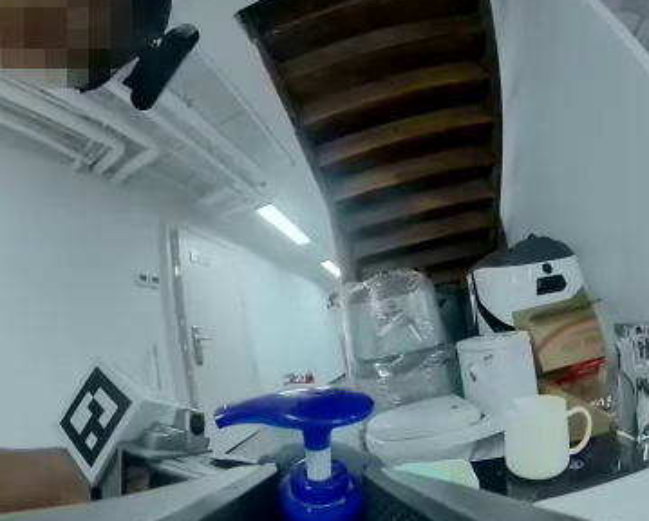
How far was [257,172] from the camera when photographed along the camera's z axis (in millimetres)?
2403

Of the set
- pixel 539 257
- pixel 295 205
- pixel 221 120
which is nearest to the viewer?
pixel 539 257

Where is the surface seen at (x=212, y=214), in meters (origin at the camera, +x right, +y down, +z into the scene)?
(-1.165, -0.515, 2.840)

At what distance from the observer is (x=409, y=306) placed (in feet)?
4.26

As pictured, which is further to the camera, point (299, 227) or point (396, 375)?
point (299, 227)

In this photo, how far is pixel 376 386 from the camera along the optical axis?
1.24 m

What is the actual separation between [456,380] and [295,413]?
135.8 cm

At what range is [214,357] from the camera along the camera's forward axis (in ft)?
7.16

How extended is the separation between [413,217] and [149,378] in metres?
2.28

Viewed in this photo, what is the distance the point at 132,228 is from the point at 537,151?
8.912 feet

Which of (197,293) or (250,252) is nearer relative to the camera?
(197,293)

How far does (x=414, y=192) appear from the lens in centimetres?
206.3

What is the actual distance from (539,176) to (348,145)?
46.59 inches

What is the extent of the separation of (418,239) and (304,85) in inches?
53.82

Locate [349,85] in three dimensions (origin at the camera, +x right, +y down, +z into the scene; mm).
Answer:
(146, -1063, 1612)

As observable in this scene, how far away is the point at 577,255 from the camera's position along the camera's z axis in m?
1.13

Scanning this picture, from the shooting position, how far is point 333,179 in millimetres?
2009

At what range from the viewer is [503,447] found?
0.79m

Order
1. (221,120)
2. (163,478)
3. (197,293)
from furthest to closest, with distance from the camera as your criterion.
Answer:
(197,293)
(221,120)
(163,478)

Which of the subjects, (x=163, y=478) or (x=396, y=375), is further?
(x=396, y=375)

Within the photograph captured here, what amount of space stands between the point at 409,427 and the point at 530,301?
79.2cm

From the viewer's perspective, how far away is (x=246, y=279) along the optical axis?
309.3 centimetres

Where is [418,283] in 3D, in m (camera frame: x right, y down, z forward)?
(0.476, 0.102, 1.353)
